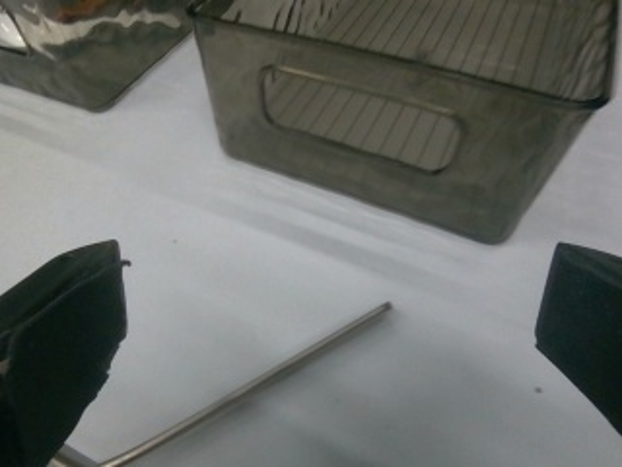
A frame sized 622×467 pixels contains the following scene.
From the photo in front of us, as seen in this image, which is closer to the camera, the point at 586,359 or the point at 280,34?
the point at 586,359

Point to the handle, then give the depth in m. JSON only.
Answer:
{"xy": [265, 382], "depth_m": 0.153}

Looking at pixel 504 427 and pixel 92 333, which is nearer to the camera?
pixel 92 333

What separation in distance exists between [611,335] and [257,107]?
0.15 meters

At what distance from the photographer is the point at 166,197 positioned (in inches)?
8.22

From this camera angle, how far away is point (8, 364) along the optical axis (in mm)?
53

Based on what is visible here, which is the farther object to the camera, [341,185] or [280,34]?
[341,185]

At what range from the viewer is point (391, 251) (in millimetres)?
189

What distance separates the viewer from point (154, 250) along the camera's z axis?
0.19 metres

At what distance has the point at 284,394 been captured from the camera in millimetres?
153

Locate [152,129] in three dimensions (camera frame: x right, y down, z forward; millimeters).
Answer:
(-92, -61, 240)

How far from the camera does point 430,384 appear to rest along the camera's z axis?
15.5cm

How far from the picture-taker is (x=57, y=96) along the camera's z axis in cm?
25.2

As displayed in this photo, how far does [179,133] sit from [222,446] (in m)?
0.17

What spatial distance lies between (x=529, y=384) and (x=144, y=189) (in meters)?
0.19

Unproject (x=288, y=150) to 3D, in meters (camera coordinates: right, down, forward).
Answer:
(-0.011, -0.039, 0.199)

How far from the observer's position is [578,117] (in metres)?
0.13

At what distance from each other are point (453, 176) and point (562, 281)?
0.294 feet
